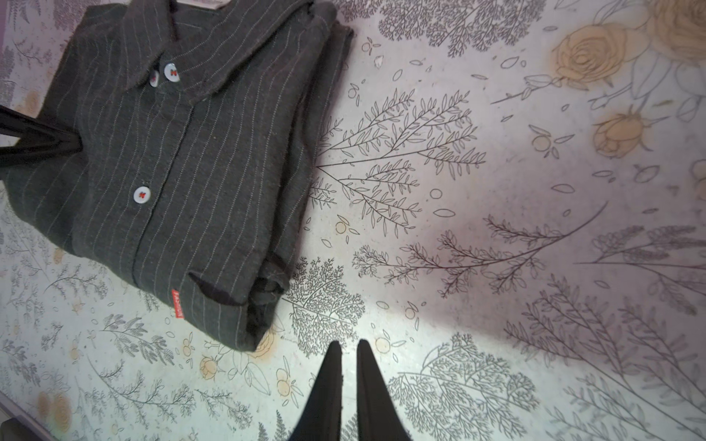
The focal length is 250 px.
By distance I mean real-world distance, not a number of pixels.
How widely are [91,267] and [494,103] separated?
0.40m

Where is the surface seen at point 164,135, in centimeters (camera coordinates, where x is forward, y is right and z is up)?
(18.3, -13.6, 5.5)

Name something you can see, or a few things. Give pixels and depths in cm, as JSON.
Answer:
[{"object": "small red tag", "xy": [177, 304], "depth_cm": 17.0}]

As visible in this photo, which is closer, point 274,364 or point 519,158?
point 519,158

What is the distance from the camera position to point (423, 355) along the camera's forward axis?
0.14 meters

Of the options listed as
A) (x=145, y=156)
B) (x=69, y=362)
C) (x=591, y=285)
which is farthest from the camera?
(x=69, y=362)

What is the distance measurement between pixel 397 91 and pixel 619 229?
131 millimetres

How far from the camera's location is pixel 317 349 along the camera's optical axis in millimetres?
169

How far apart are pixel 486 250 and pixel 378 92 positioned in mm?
110

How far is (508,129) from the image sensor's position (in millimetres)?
133

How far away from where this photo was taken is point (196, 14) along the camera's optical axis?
0.18 metres

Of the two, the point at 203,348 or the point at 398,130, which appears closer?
the point at 398,130

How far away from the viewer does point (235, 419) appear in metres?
0.19

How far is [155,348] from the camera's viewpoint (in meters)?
0.23

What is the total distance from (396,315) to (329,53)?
0.16 m

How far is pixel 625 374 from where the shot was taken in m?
0.11

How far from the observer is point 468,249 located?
13.8cm

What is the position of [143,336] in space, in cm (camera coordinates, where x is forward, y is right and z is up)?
(23.4, -19.5, -10.8)
